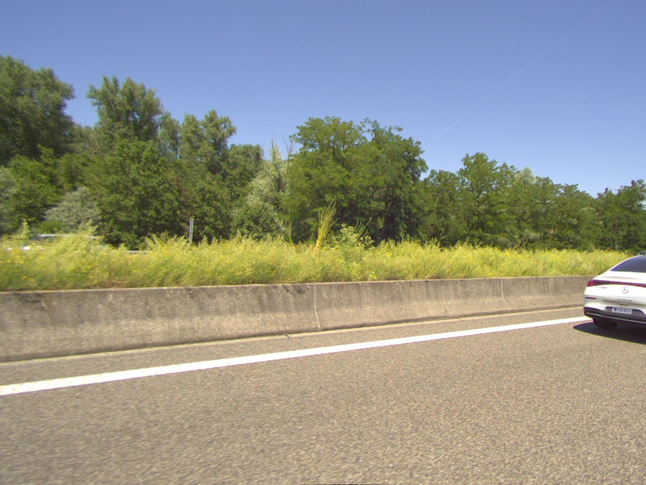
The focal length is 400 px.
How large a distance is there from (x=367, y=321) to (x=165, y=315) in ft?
11.5

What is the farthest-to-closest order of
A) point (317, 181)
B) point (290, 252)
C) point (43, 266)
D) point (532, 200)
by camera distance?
point (532, 200)
point (317, 181)
point (290, 252)
point (43, 266)

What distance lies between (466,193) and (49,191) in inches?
2068

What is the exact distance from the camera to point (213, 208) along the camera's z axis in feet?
170

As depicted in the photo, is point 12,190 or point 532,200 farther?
point 532,200

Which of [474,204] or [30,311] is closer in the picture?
[30,311]

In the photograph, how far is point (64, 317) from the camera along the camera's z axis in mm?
5611

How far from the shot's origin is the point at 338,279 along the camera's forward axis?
24.9 feet

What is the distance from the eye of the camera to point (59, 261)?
6.04 metres

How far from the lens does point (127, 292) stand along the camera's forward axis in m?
5.97

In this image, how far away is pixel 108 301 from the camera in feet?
19.3

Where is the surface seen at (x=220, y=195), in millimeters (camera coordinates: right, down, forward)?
(-13260, -5906, 52655)

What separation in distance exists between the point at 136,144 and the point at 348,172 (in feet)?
87.8

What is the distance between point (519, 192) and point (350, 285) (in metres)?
42.0

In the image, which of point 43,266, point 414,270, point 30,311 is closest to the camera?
point 30,311

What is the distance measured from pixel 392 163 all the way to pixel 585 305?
30807 mm

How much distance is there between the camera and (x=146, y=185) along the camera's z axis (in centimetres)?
4436

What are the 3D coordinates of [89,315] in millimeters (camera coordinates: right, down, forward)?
(-3218, 968, 5732)

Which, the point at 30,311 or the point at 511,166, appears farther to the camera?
the point at 511,166

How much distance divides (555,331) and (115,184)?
157ft

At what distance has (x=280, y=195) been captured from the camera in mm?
36913

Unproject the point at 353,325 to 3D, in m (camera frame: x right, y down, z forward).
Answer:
(0.58, 1.49, 7.38)

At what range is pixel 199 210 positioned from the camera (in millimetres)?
51425
